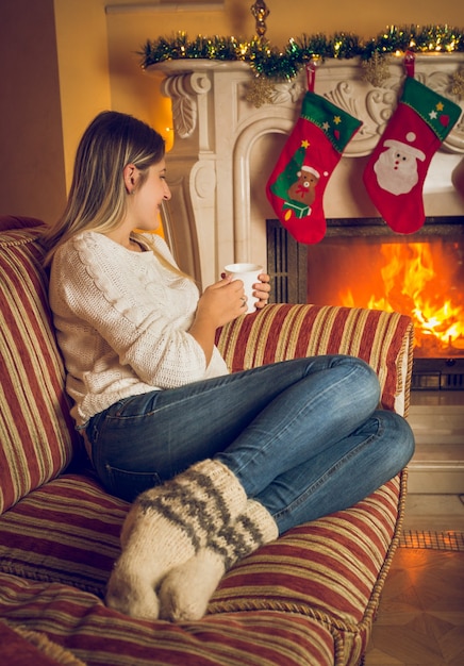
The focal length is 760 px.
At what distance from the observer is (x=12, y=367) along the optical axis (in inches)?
56.8

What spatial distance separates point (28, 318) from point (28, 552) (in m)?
0.48

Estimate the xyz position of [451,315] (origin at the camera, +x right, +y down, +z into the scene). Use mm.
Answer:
(887, -71, 3070)

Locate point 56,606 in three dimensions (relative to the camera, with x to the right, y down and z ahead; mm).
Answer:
(-243, 380, 1054)

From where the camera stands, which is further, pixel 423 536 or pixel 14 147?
pixel 14 147

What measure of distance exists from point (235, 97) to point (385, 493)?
5.59 feet

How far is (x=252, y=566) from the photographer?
3.96 ft

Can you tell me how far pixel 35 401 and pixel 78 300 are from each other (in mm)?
216

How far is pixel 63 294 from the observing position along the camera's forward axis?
149 centimetres

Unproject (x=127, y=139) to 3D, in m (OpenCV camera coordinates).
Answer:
(-0.22, -0.41, 1.62)

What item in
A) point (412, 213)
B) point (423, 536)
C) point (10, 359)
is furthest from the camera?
point (412, 213)

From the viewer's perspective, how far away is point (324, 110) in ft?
8.85

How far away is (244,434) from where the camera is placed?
1353 millimetres

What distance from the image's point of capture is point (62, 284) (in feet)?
4.89

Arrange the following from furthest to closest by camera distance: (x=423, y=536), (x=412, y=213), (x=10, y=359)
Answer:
1. (x=412, y=213)
2. (x=423, y=536)
3. (x=10, y=359)

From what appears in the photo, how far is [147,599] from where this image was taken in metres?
1.08

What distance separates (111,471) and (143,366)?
0.70 ft

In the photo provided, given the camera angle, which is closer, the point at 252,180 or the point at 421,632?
the point at 421,632

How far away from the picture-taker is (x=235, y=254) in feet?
9.46

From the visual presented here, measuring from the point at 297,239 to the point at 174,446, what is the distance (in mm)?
1497

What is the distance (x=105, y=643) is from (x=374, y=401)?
29.2 inches

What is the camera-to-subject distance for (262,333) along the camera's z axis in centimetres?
187

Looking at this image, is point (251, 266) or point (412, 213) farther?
point (412, 213)
